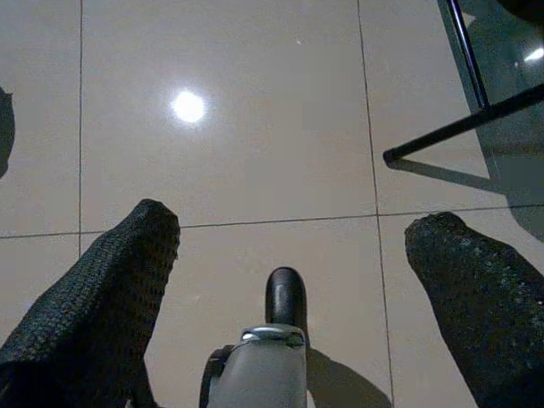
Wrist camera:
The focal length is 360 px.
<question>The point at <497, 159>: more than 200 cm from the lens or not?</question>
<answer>No</answer>
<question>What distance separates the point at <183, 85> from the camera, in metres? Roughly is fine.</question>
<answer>Looks like 0.71 m.</answer>
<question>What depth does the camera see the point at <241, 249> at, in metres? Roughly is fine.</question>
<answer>Approximately 0.68 m.</answer>
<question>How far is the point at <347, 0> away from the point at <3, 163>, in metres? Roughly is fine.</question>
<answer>0.77 m</answer>
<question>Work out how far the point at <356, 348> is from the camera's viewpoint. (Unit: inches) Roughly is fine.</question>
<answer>Its depth is about 25 in.</answer>
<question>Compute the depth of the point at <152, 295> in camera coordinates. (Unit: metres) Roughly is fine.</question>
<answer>The point at <152, 295> sits about 0.09 m away.</answer>
